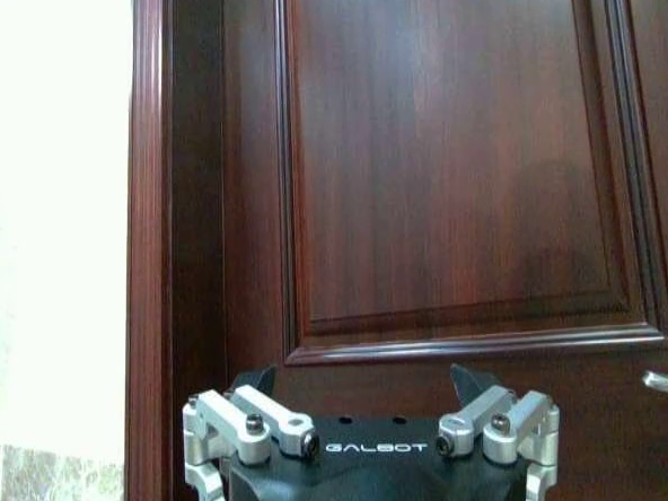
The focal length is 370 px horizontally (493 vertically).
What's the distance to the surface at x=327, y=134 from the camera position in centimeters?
54.2 cm
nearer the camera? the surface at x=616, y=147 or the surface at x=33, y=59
the surface at x=616, y=147
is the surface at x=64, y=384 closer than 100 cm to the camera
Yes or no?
yes
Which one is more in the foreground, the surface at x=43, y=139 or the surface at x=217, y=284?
the surface at x=217, y=284
